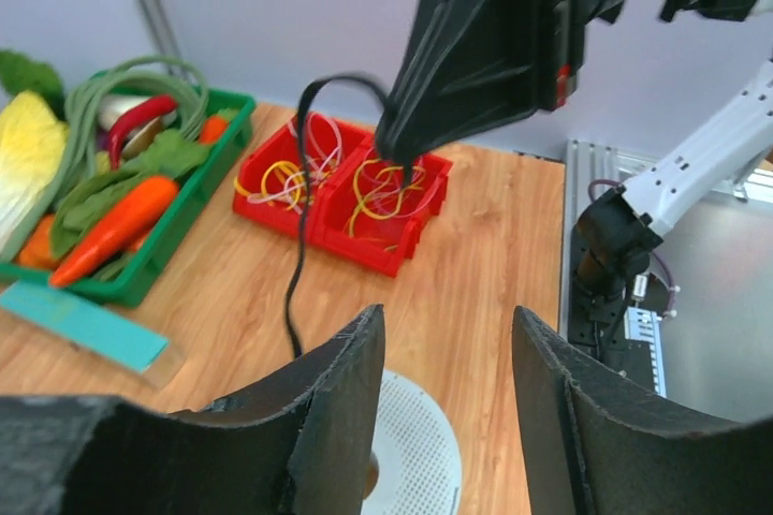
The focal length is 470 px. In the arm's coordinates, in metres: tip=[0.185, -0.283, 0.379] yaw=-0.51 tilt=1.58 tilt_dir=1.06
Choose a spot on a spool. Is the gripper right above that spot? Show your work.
Spool: at (416, 461)
Going straight down, the gripper lands: below the picture
Error right in the picture ≈ -0.010 m
Error up in the picture ≈ 0.042 m
Picture right, in the arm's axes = (cos(yaw), sin(yaw)) = (cos(-0.51), sin(-0.51)) = (0.873, -0.488)
Picture up, in the arm's axes = (-sin(yaw), cos(yaw)) = (0.488, 0.873)
Move = error right · picture right + error up · picture up = -0.010 · (0.873, -0.488) + 0.042 · (0.488, 0.873) = (0.012, 0.042) m
Target = tip + move = (0.185, -0.283) + (0.012, 0.042) = (0.197, -0.241) m
Distance to move = √(0.012² + 0.042²) = 0.044 m
Lined up (within 0.02 m)? 0.044 ≥ 0.02, so no
